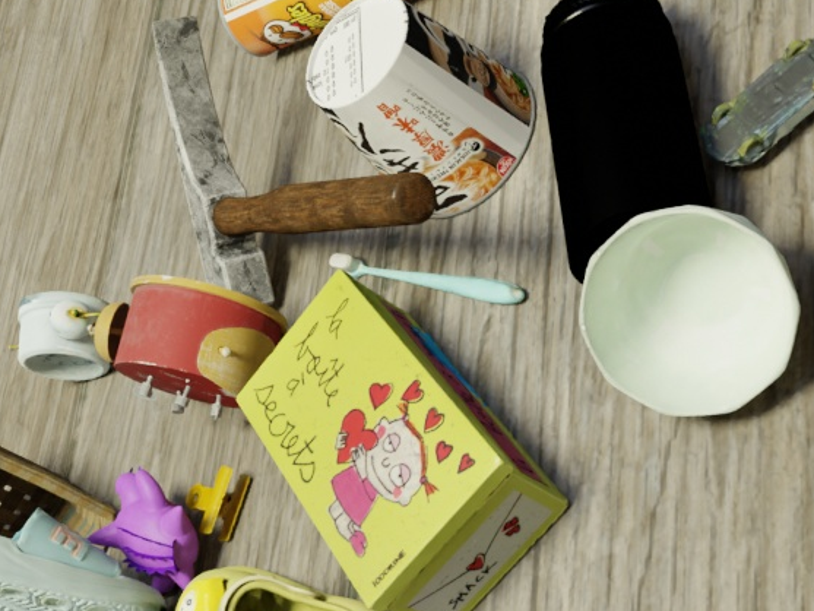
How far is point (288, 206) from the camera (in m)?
0.877
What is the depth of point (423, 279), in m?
0.920
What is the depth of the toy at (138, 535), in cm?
97.0
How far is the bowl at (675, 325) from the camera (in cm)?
73.5
